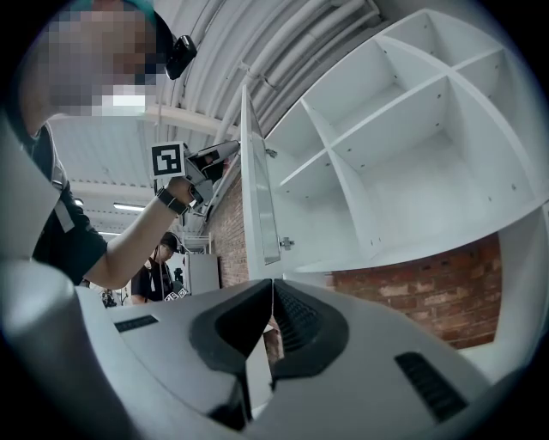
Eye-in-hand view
Q: 0.3 m — is pixel <358, 171> closer than that to the camera?
Options: Yes | No
A: No
Q: 0.89 m — is pixel <326, 254> closer than that to the camera?
Options: No | Yes
A: Yes
Q: 0.14 m — is pixel <349, 268> closer than that to the camera?
Options: Yes | No
A: No
Q: 0.7 m — is pixel <289, 272> closer than that to the camera?
Options: No | Yes
A: Yes
Q: 0.1 m — is pixel <381, 129> closer than that to the camera?
Options: No | Yes
A: No
Q: 1.9 m — is pixel <210, 119> closer than that to the camera?
Options: No | Yes
A: Yes
Q: what is distance of pixel <194, 246> to the camera
Options: 0.312 m | 2.939 m | 1.392 m | 0.659 m
A: 2.939 m
